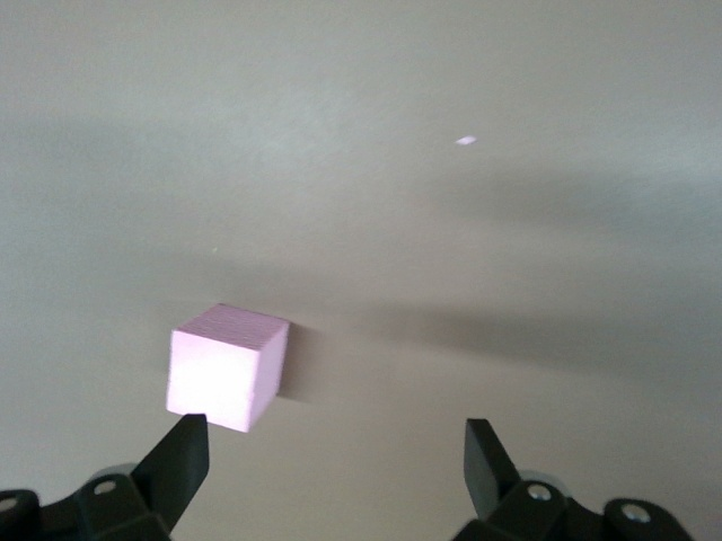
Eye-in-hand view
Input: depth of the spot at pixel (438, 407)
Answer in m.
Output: 0.330 m from the camera.
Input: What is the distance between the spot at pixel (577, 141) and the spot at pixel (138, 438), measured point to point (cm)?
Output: I get 42.1 cm.
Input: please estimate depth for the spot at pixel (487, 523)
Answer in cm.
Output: Around 8.7 cm.
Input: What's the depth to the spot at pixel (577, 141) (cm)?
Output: I'd estimate 27.2 cm.
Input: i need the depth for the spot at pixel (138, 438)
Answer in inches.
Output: 15.2 in or so.
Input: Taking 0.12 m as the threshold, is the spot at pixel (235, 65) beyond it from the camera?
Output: Yep
